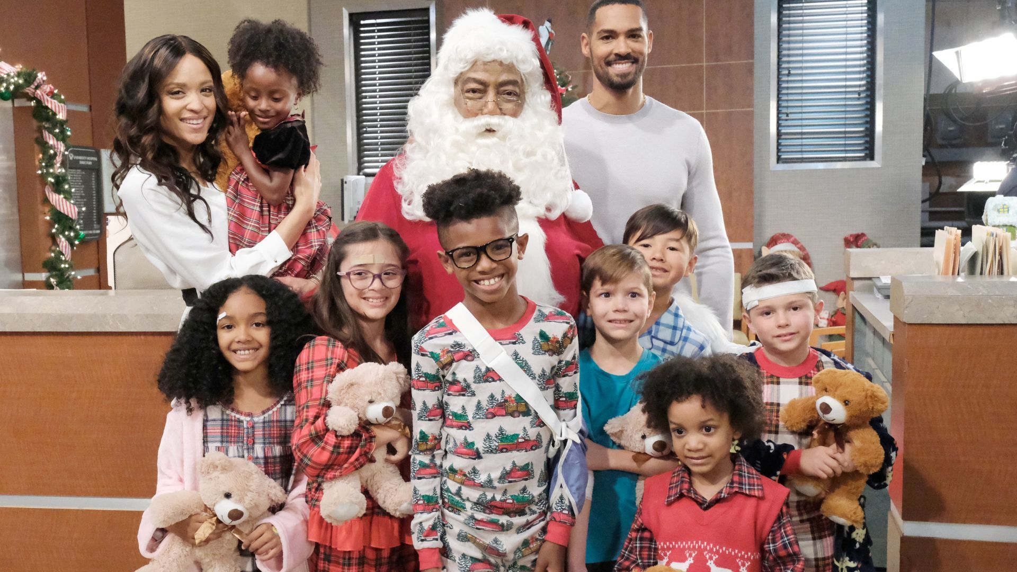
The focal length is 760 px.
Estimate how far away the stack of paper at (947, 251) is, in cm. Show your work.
Opposite edges: (948, 226), (944, 275)
Physical size ≈ 17.6 cm
Apparent size = √((948 - 944)² + (275 - 226)²) = 49 px
Distance = focal length · physical size / apparent size = 760 · 17.6 / 49 = 273.0 cm
